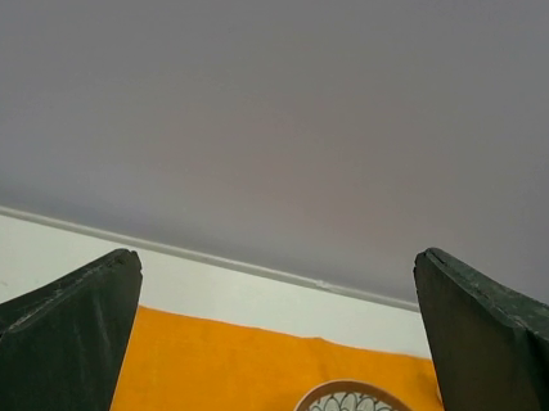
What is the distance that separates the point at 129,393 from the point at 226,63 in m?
0.422

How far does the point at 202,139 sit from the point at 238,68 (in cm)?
11.6

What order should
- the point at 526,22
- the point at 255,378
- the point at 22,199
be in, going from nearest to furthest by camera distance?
1. the point at 255,378
2. the point at 526,22
3. the point at 22,199

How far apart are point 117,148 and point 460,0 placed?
20.19 inches

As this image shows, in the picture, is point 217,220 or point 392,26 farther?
point 217,220

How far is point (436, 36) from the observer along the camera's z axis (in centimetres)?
67.7

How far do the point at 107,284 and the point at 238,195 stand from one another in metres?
0.658

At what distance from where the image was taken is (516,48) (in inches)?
27.36

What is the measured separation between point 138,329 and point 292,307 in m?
0.250

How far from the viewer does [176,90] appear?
2.251 feet

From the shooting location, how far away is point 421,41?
67.9 cm

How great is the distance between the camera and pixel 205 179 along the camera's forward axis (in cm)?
76.4

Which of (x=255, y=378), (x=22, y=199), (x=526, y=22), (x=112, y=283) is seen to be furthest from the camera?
(x=22, y=199)

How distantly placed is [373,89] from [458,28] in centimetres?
13.9

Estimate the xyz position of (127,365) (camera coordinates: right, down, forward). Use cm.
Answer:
(-16.7, 18.3, 58.1)

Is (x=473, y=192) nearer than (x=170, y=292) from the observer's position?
No

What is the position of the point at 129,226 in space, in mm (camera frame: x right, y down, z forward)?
(-226, 33, 796)

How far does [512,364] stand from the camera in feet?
0.274

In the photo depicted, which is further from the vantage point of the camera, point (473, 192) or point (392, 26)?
point (473, 192)

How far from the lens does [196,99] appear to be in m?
0.696

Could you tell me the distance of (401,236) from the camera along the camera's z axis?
861 millimetres

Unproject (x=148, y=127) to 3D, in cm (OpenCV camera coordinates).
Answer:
(-17.6, -10.9, 71.1)

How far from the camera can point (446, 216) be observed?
0.848m
